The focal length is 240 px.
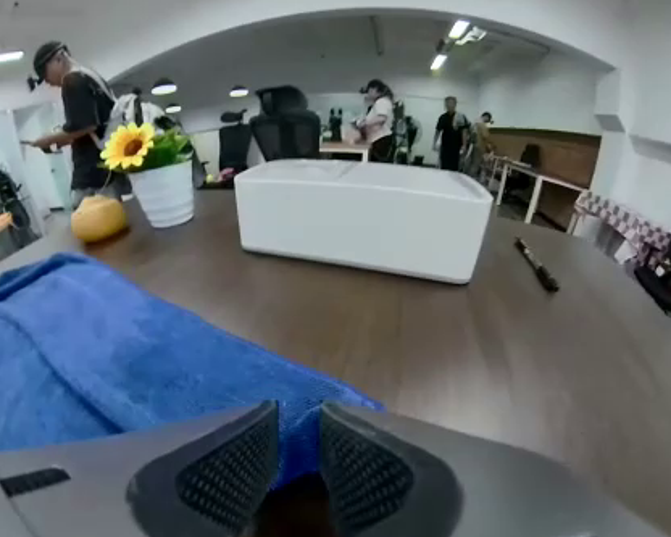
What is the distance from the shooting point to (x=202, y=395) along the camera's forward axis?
0.111m

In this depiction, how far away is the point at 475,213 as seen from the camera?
201mm

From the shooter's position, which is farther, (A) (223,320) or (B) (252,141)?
(B) (252,141)

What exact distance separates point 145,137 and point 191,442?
1.334 ft

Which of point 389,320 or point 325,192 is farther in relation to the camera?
point 325,192

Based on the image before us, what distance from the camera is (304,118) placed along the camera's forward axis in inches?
48.37

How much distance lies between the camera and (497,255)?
30.4 centimetres

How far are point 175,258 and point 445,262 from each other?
0.298 m

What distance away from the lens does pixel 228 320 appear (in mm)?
173

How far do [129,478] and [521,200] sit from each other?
489.7 centimetres

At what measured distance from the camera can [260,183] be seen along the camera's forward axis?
0.771 feet

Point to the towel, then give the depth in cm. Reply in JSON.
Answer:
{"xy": [94, 347], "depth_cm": 12.3}

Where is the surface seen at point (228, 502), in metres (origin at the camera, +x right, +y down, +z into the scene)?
(-0.034, 0.080, 0.057)

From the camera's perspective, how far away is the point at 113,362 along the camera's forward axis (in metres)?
0.120

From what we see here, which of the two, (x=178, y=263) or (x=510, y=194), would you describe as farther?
(x=510, y=194)

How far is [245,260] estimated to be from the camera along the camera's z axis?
0.258 metres

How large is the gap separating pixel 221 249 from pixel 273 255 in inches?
2.85

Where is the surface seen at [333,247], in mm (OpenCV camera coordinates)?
(-2, -21, 247)
